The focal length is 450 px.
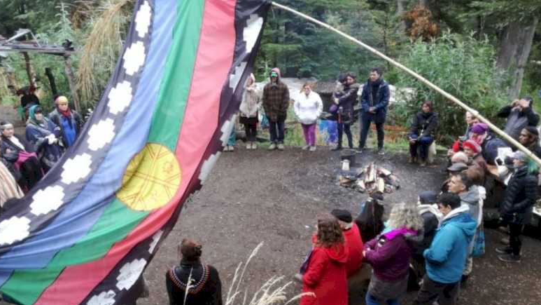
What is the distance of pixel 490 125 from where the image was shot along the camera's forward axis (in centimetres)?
300

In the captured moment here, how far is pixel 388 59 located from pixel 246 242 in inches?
176

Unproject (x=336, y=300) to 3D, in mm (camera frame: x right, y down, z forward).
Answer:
(653, 1471, 4589)

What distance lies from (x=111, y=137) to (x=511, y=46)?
54.4ft

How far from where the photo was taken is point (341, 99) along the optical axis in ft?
34.3

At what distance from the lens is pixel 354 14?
20.2m

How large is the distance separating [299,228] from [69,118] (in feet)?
15.5

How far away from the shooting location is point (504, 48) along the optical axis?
17113mm

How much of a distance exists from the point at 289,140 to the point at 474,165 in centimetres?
701

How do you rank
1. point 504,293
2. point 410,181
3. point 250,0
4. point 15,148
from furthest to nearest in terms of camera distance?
1. point 410,181
2. point 15,148
3. point 504,293
4. point 250,0

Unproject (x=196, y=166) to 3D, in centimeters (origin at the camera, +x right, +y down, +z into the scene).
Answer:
(-70, 13, 425)

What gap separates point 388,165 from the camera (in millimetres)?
10073

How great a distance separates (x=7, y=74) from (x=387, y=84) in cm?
1417

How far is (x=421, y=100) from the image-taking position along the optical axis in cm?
1216

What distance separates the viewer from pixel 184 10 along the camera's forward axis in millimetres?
4618

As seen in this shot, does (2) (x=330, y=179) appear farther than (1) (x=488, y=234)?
Yes

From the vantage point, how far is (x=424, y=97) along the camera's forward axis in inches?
473

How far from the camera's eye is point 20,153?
7.43m

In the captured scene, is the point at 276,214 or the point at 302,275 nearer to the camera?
the point at 302,275

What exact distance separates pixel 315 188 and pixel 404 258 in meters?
4.66

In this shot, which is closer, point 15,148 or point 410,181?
point 15,148

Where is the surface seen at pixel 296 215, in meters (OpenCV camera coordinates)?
(0.46, 1.12, 8.12)

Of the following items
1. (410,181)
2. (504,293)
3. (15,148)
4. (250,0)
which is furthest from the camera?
(410,181)
